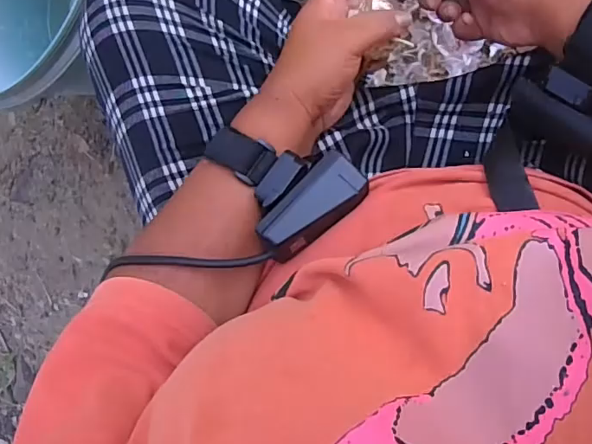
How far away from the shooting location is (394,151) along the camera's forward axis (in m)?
0.396

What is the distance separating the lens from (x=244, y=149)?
0.318m

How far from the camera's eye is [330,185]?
0.308m

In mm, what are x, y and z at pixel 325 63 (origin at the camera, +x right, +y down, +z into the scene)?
(17, -95, 313)

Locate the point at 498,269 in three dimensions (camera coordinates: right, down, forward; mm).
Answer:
(81, 20, 205)

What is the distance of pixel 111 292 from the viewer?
29.5cm

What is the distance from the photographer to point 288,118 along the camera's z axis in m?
0.322

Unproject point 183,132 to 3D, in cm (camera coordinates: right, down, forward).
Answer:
(-7.8, -6.0, 35.9)

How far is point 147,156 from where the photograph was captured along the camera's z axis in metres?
0.368

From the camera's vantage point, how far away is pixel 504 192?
0.934 ft

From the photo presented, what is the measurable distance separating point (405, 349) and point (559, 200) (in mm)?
151

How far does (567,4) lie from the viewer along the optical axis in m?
0.275

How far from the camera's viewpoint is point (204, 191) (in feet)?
1.048
